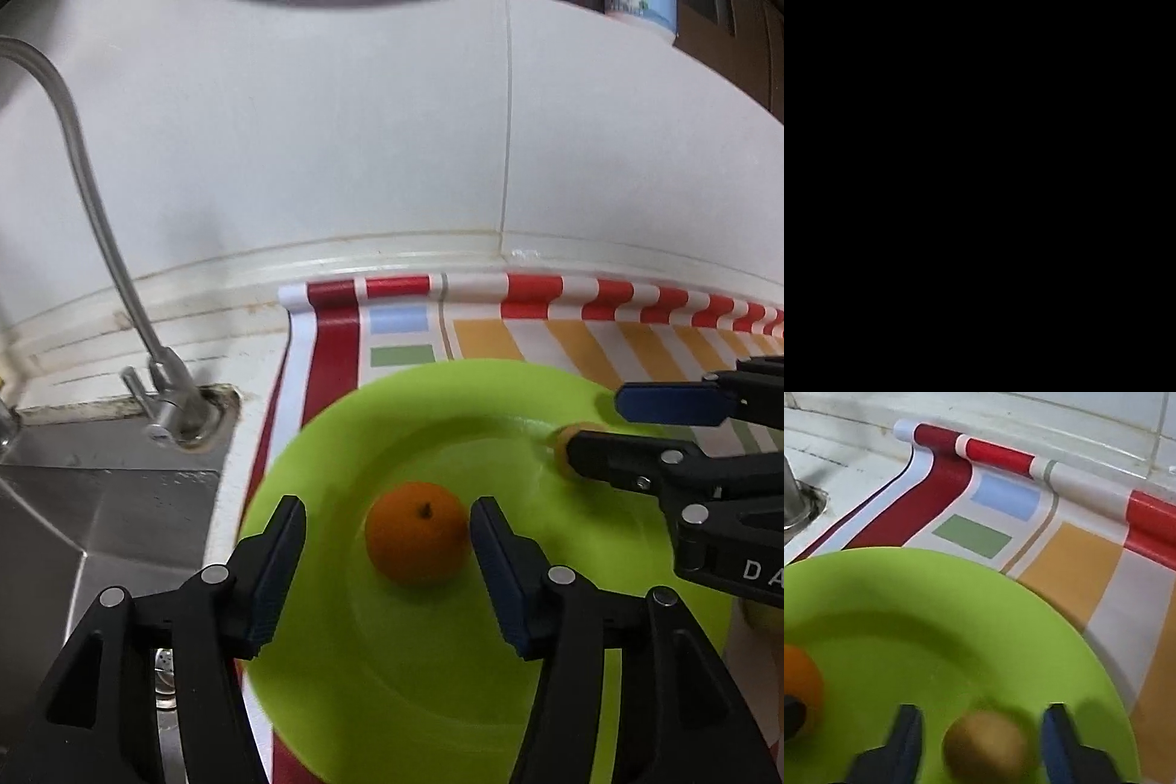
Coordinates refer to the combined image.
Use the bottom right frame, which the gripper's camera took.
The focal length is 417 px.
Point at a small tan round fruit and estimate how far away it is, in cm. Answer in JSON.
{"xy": [985, 749], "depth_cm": 12.8}
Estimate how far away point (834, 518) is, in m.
0.256
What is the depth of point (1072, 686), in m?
0.152
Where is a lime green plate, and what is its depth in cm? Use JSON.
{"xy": [909, 599], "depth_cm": 18.7}
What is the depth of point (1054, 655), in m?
0.161
